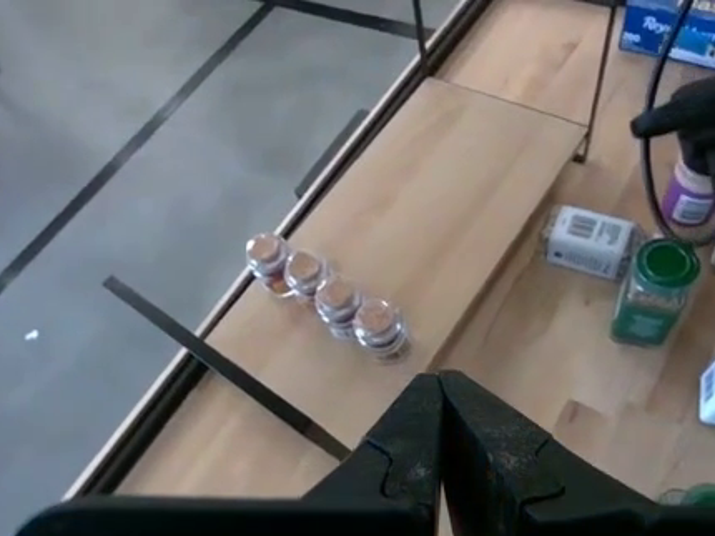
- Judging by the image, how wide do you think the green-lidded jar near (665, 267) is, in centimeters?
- 4.6 cm
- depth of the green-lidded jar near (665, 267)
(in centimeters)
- 39.2 cm
